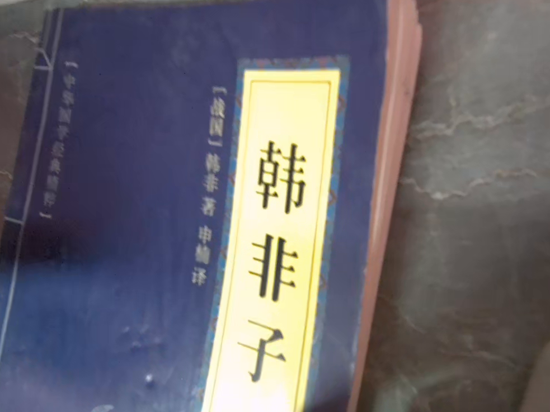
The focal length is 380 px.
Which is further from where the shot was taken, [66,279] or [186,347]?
[66,279]

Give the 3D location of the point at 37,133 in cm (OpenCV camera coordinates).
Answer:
(-7.9, -2.2, 14.7)

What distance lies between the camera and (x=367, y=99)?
0.085 m

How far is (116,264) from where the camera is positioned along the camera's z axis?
0.411ft

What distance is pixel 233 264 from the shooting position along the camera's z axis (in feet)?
0.347

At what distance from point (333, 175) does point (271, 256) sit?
0.026 metres

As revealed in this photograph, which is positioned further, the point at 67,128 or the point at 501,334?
the point at 67,128

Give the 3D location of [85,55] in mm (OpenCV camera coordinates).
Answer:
(-59, -44, 140)

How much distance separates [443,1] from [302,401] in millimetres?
107

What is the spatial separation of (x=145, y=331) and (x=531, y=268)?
0.109 m

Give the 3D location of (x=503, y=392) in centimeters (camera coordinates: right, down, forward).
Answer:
(5.7, 4.4, 8.3)

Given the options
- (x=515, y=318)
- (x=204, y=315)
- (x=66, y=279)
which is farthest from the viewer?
(x=66, y=279)

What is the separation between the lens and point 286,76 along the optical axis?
9.8cm

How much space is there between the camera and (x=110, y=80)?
5.26 inches

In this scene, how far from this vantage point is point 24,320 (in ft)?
0.455

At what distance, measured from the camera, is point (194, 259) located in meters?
0.113

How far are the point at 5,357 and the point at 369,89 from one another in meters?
0.144

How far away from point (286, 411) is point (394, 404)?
2.9 centimetres

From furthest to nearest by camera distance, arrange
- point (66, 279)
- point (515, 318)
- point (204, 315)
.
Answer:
point (66, 279) → point (204, 315) → point (515, 318)

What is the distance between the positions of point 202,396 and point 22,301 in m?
0.073

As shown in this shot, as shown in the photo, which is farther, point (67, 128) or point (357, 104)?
point (67, 128)

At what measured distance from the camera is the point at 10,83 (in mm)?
173

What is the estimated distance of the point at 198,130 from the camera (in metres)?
0.114
